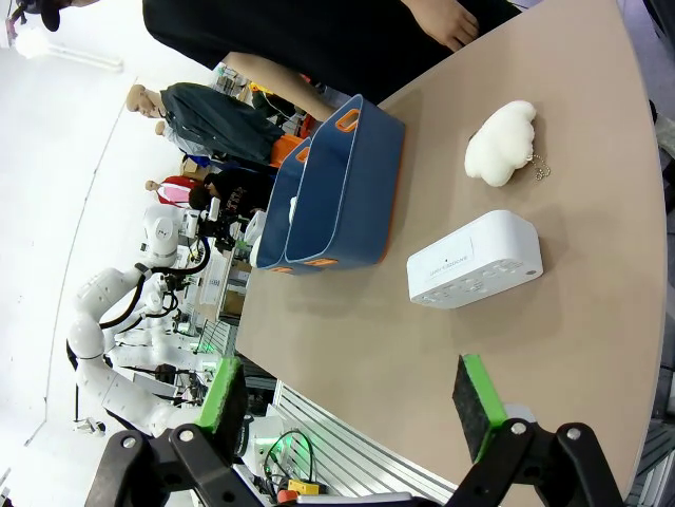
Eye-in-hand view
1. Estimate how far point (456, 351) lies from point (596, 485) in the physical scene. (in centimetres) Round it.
Roughly 34 cm in a straight line.
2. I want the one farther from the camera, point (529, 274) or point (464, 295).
Point (464, 295) is deeper.
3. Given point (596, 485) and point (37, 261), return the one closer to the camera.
Point (596, 485) is closer.
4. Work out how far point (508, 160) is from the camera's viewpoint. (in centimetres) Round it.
It's 36 cm away.
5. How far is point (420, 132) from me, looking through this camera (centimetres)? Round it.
59 cm, roughly.
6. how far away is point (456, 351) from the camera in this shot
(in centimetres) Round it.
It's about 41 cm away.
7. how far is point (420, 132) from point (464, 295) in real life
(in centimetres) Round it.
That's roughly 32 cm.
